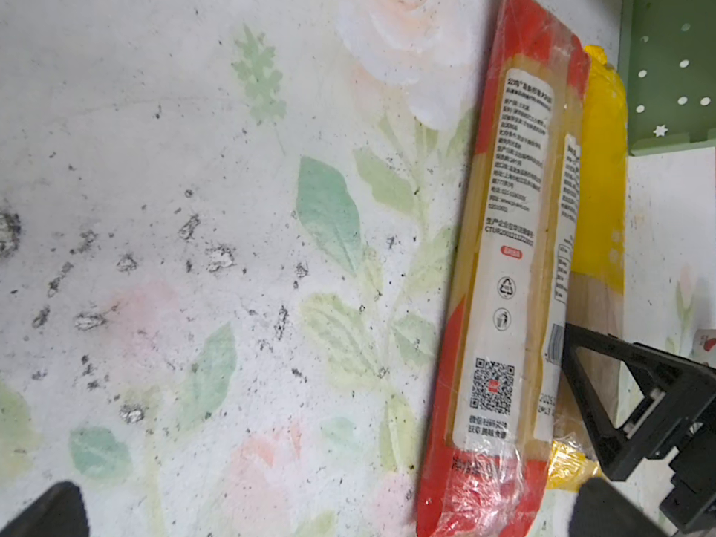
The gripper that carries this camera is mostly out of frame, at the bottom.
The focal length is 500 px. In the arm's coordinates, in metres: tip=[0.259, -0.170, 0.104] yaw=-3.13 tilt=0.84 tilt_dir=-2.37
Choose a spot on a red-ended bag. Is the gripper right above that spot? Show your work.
Red-ended bag: at (508, 275)
Where the gripper would land: (147, 410)
Offset right in the picture ≈ 0.174 m
Offset up in the picture ≈ 0.041 m
Picture right, in the arm's axes = (cos(yaw), sin(yaw)) = (cos(-3.13), sin(-3.13)) = (-1.000, -0.012)
Picture up, in the arm's axes = (-sin(yaw), cos(yaw)) = (0.012, -1.000)
Move = offset right × picture right + offset up × picture up = 0.174 × (-1.000, -0.012) + 0.041 × (0.012, -1.000) = (-0.174, -0.043) m
Target = tip + move = (0.259, -0.170) + (-0.174, -0.043) = (0.085, -0.213) m
Distance to move = √((-0.174)² + (-0.043)²) = 0.179 m
Lined up (within 0.02 m)? 0.179 ≥ 0.02, so no
